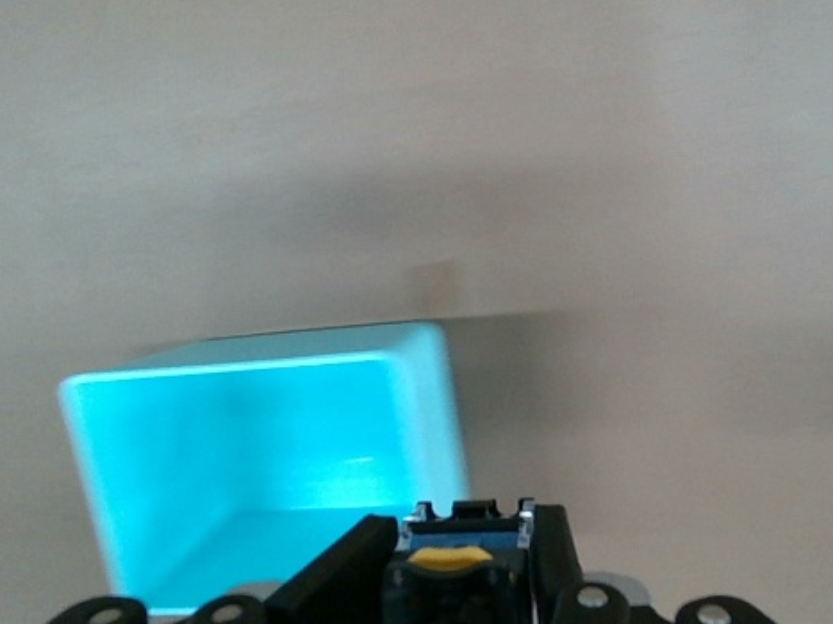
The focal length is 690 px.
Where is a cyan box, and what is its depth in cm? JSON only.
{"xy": [261, 457], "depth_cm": 35.5}
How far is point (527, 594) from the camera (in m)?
0.130
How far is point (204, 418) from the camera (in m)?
0.350
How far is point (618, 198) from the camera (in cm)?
30.1
